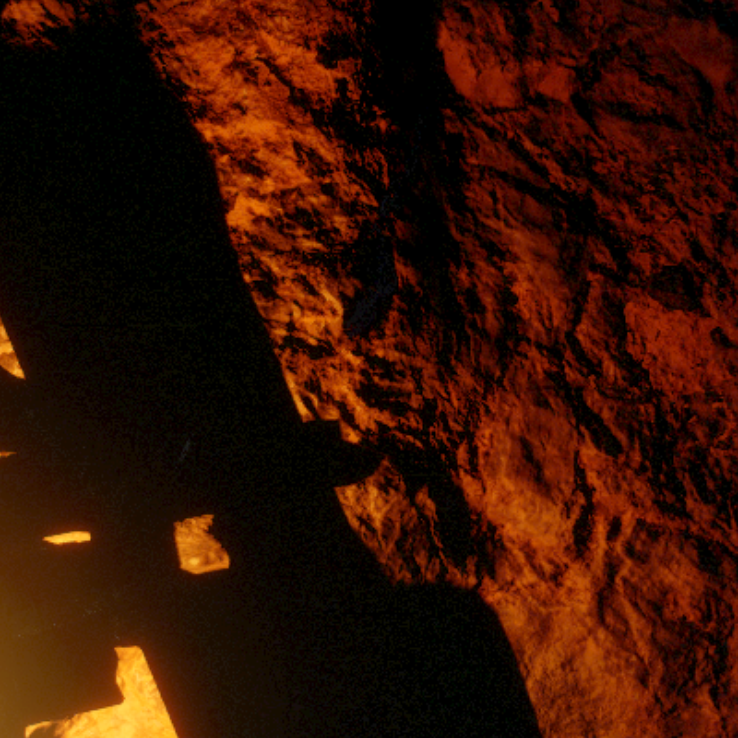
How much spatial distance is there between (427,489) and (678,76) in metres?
1.85

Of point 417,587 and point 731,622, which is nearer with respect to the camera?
point 417,587

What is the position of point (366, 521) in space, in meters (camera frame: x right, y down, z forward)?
(-0.02, 0.53, 2.06)

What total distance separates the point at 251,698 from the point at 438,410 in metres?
1.21

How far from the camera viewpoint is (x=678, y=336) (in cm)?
235

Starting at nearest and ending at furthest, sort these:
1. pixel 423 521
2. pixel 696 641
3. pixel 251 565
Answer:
pixel 251 565 → pixel 423 521 → pixel 696 641

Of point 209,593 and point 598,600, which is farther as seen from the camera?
point 598,600

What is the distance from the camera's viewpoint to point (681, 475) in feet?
7.80

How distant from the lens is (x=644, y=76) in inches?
93.4

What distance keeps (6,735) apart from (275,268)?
4.92 feet

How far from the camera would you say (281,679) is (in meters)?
2.06

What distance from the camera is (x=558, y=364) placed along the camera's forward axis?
2338 mm

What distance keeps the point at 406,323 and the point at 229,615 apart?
3.88 ft

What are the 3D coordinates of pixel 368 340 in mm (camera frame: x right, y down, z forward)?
(-11, -96, 2023)

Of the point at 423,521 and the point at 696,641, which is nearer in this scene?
the point at 423,521

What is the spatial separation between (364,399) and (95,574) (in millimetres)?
989

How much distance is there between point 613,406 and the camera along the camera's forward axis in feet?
7.76

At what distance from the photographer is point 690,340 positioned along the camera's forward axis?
2353 millimetres

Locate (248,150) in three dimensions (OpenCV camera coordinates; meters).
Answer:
(-0.42, -0.74, 1.99)

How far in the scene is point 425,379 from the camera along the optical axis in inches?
83.7

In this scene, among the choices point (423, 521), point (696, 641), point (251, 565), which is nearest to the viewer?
point (251, 565)

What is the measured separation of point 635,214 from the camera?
235 cm

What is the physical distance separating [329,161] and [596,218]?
108 cm
